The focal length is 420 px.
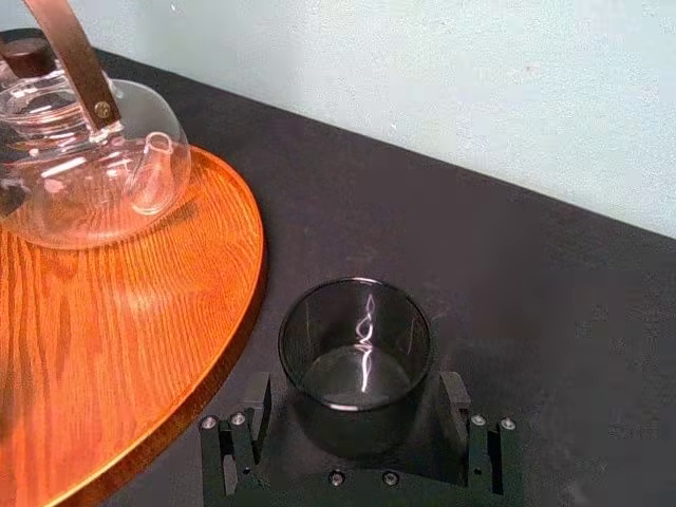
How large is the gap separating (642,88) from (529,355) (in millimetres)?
186

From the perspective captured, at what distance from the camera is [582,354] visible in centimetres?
23.4

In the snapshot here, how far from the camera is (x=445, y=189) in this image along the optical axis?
343 mm

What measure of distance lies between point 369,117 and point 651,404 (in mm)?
311

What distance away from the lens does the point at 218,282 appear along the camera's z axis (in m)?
0.274

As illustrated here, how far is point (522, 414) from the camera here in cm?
21.1

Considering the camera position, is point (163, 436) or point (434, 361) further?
point (434, 361)

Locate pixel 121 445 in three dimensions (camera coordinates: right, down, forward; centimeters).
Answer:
(-10.8, 9.1, 20.3)

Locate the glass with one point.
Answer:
(356, 343)

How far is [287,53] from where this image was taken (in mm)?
407

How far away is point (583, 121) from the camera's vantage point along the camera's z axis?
0.293m

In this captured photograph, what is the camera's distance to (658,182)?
29.0cm

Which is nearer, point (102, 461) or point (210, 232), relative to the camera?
point (102, 461)

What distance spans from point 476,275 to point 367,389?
0.113 m

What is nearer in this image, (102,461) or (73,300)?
(102,461)

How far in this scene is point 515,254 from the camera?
28.9 centimetres

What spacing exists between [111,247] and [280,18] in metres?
0.258

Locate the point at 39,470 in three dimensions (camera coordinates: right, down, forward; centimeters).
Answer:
(-14.3, 10.0, 19.6)
